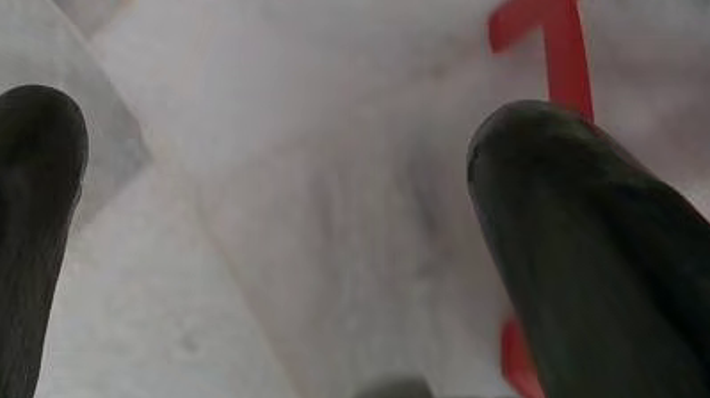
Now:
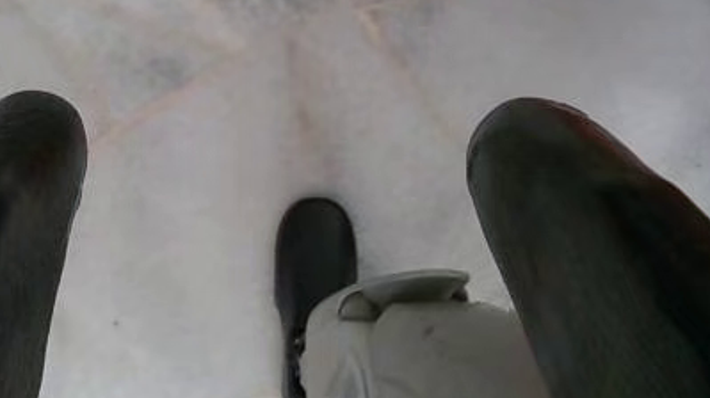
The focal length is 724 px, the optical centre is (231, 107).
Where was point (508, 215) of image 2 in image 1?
on the gripper
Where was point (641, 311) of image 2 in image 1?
on the gripper
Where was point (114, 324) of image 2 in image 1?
out of view
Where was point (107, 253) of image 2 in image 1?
out of view
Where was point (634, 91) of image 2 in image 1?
out of view
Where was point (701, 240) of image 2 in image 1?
on the gripper
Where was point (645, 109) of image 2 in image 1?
out of view
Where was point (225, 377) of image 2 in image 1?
out of view
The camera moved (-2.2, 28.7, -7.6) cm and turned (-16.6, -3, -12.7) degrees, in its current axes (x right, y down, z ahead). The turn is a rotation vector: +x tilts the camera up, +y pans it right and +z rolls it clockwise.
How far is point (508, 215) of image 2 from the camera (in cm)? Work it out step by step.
In image 1: it moves with the camera, so can't triangulate
Estimated depth ~ 9.3 cm
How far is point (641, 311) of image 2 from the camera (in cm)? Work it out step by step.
In image 1: it moves with the camera, so can't triangulate
Estimated depth ~ 6.6 cm
